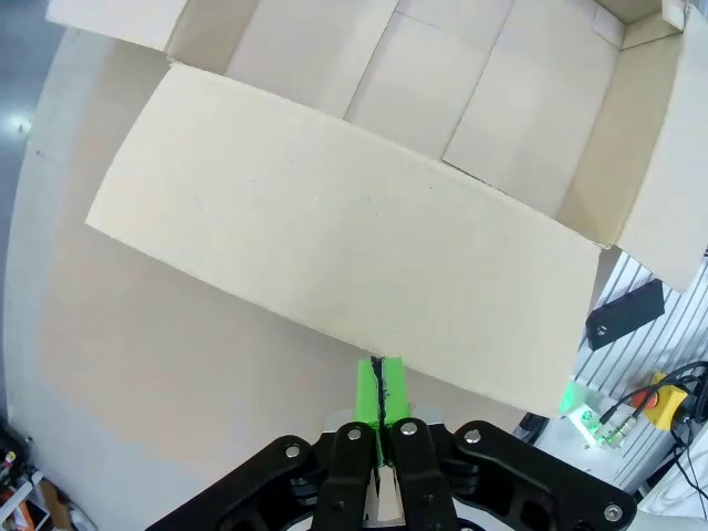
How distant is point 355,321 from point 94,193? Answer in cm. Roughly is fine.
34
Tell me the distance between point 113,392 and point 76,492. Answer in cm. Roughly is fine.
218
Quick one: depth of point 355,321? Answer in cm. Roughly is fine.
23
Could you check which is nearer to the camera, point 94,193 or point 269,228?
point 269,228
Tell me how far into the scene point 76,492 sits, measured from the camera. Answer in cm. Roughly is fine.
171
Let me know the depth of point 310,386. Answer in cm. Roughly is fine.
41
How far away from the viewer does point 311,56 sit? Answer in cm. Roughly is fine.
33
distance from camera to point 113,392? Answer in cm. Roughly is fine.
44
